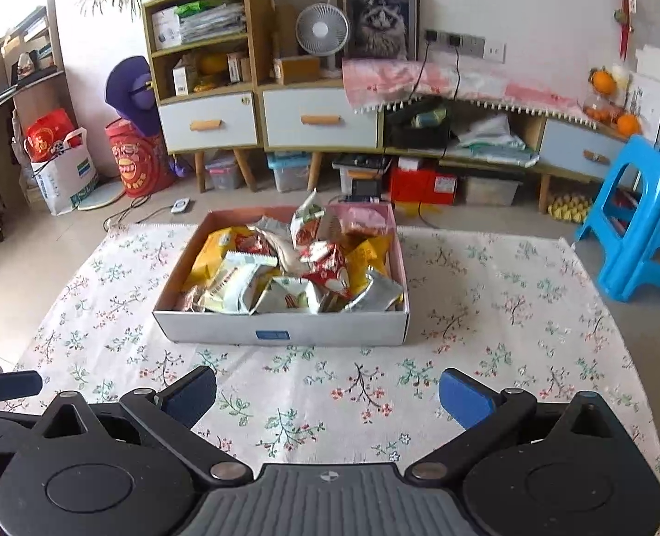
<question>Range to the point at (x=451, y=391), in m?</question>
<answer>Its depth is about 0.114 meters.</answer>
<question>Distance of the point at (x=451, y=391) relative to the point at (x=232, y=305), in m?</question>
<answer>That's roughly 0.235 meters.</answer>
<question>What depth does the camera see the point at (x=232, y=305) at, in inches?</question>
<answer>Somewhere near 12.1 inches.</answer>
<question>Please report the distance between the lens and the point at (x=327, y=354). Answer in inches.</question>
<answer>Around 12.6 inches.</answer>
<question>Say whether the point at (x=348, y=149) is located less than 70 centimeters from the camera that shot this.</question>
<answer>No</answer>
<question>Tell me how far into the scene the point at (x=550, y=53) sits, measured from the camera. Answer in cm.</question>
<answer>92.5 centimeters, roughly.</answer>
